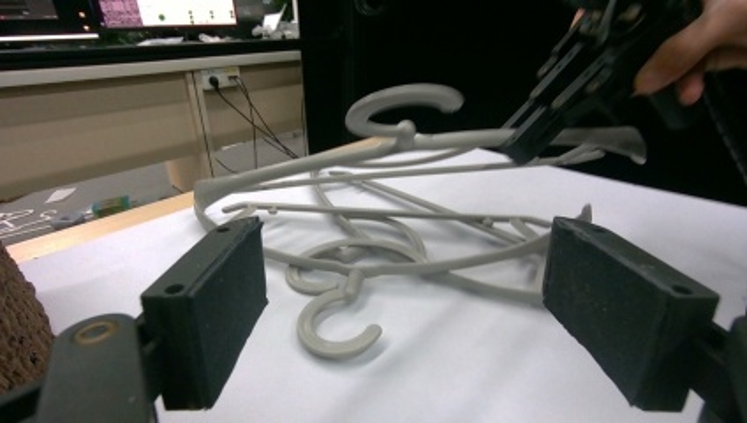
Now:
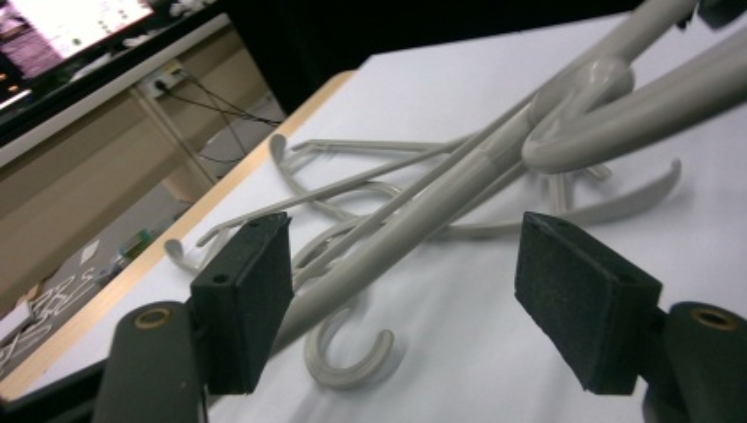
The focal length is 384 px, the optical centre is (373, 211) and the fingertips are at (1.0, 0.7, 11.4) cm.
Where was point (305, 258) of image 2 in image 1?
[318, 252]
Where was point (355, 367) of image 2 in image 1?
[340, 343]
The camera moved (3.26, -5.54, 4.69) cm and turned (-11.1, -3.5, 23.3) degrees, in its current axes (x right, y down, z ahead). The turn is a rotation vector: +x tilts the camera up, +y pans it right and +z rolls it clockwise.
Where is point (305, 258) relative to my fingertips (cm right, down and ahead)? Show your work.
In image 1: (318, 252)
Lens distortion: small
Without the rotation = (318, 252) rotated by (11.1, 3.5, -23.3) degrees = (347, 193)
Shift in y = 193 - 258 = -65 px
Pixels from centre = 193 - 211 = -18 px
Depth = (focal length × move down - pixels from centre × move ahead) / shift = (384 × (-5.54) - (-18) × 4.69) / (-65) = (-2127.36 - (-84.42)) / (-65) = -2042.94 / (-65) = 31.4 cm
Right of the camera = (x - centre x) × depth / focal length = (305 - 373) × 31.4 / 384 = -5.6 cm
Down from the camera = (y - centre y) × depth / focal length = (258 - 211) × 31.4 / 384 = 3.8 cm
Offset = (right, down, depth) - fingertips = (-5.6, 3.8, 31.4) - (1.0, 0.7, 11.4) = (-6.6, 3.1, 20.0) cm
Would closing now pinch that exact spot? no
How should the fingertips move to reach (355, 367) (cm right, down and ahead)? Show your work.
In image 1: (340, 343)
Lens distortion: small
Without the rotation = (340, 343) rotated by (11.1, 3.5, -23.3) degrees = (402, 264)
Shift in y = 264 - 367 = -103 px
Pixels from centre = 264 - 211 = 53 px
Depth = (focal length × move down - pixels from centre × move ahead) / shift = (384 × (-5.54) - 53 × 4.69) / (-103) = (-2127.36 - 248.57) / (-103) = -2375.93 / (-103) = 23.1 cm
Right of the camera = (x - centre x) × depth / focal length = (355 - 373) × 23.1 / 384 = -1.1 cm
Down from the camera = (y - centre y) × depth / focal length = (367 - 211) × 23.1 / 384 = 9.4 cm
Offset = (right, down, depth) - fingertips = (-1.1, 9.4, 23.1) - (1.0, 0.7, 11.4) = (-2.1, 8.7, 11.7) cm
Would closing now pinch that exact spot? no
